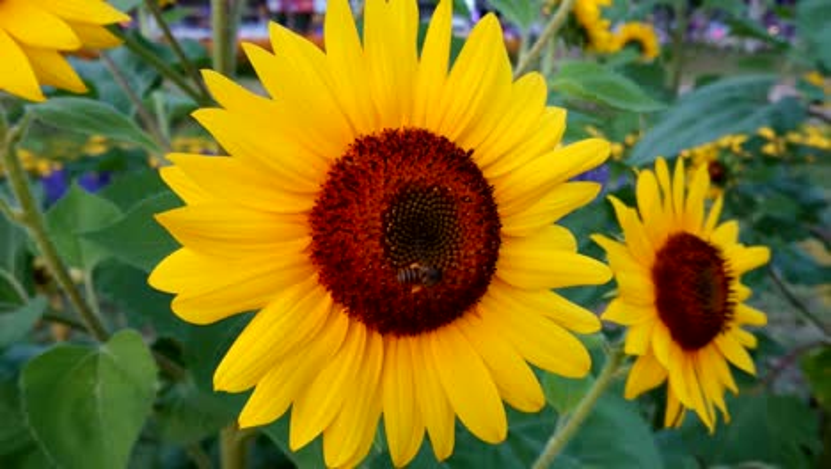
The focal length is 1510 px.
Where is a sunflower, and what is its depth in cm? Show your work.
Position in the image: (682, 294)
Opposite edges: (664, 162), (711, 429)
Size in the image = √((711 − 664)² + (429 − 162)²) = 271 px
Real size ≈ 10.4 cm
Depth = focal length × real size / size in the image = 1510 × 10.4 / 271 = 57.9 cm
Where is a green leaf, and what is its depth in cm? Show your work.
Position in the image: (709, 116)
Opposite edges: (629, 158), (775, 80)
Size in the image = √((775 − 629)² + (158 − 80)²) = 166 px
Real size ≈ 8.4 cm
Depth = focal length × real size / size in the image = 1510 × 8.4 / 166 = 76.4 cm
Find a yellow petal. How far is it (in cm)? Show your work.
Position in the image: (224, 283)
Opposite edges: (153, 286), (313, 272)
Size in the image = √((313 − 153)² + (286 − 272)²) = 161 px
Real size ≈ 4.7 cm
Depth = focal length × real size / size in the image = 1510 × 4.7 / 161 = 44.1 cm
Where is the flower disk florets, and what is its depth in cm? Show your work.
Position in the image: (405, 231)
Opposite edges: (402, 130), (409, 334)
Size in the image = √((409 − 402)² + (334 − 130)²) = 204 px
Real size ≈ 6.5 cm
Depth = focal length × real size / size in the image = 1510 × 6.5 / 204 = 48.1 cm
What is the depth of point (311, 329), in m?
0.464
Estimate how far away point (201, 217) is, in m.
0.440
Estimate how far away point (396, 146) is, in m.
0.476
